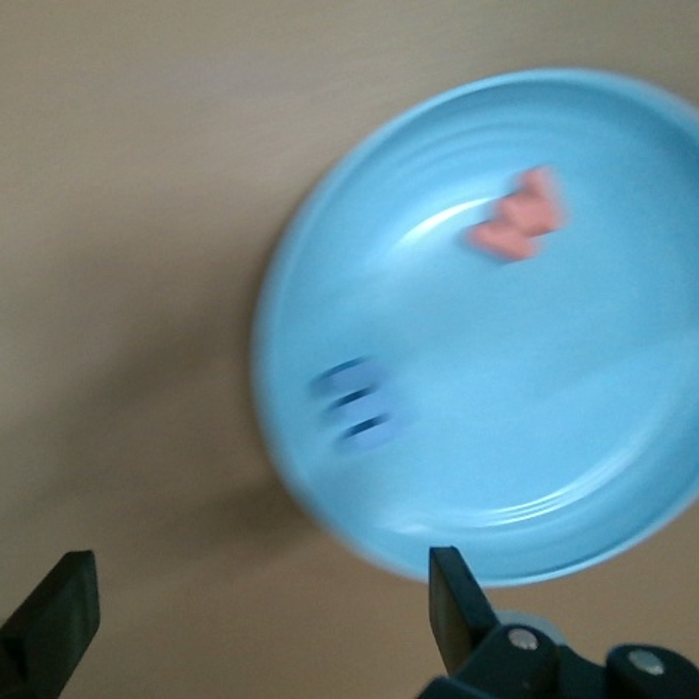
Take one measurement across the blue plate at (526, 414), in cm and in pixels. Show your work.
True size ~ 19.7 cm
Edge pixels: (508, 74), (508, 584)
Size in pixels = 584 - 74 = 510 px
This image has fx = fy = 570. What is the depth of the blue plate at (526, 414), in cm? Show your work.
Depth = focal length * true size / size in pixels = 570 * 19.7 / 510 = 22.0 cm
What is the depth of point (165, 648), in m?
0.258
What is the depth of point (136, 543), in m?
0.243
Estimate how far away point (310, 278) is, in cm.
20.8
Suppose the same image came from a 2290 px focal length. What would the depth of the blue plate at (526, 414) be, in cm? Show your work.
Depth = focal length * true size / size in pixels = 2290 * 19.7 / 510 = 88.5 cm
